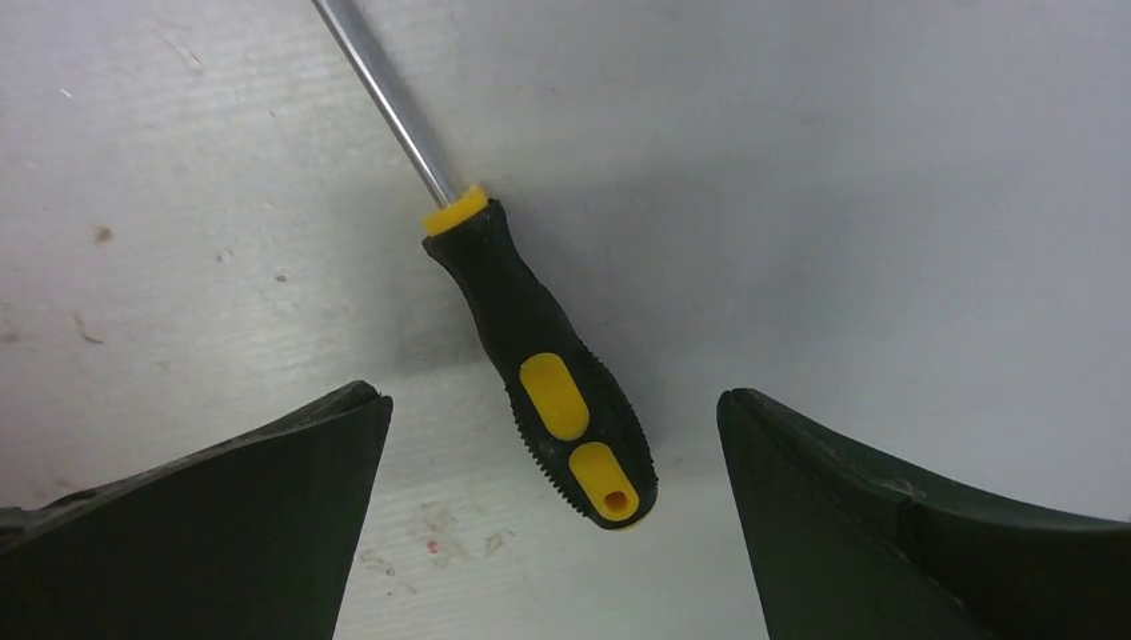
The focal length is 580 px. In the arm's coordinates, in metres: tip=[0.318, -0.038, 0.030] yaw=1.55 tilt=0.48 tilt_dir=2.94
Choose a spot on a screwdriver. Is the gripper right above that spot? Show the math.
Screwdriver: pixel (575, 416)
Spot straight below the gripper: (549, 390)
Offset right in the image ≈ 0.005 m
Offset up in the image ≈ -0.003 m
Image right, in the arm's axes = (cos(yaw), sin(yaw)) = (cos(1.55), sin(1.55)) = (0.021, 1.000)
Image up, in the arm's axes = (-sin(yaw), cos(yaw)) = (-1.000, 0.021)
Move = offset right × image right + offset up × image up = 0.005 × (0.021, 1.000) + (-0.003) × (-1.000, 0.021) = (0.003, 0.005) m
New position = tip + move = (0.318, -0.038) + (0.003, 0.005) = (0.321, -0.033) m
Length of the move = √(0.003² + 0.005²) = 0.006 m
Lined up (within 0.02 m)? 0.006 < 0.02, so yes
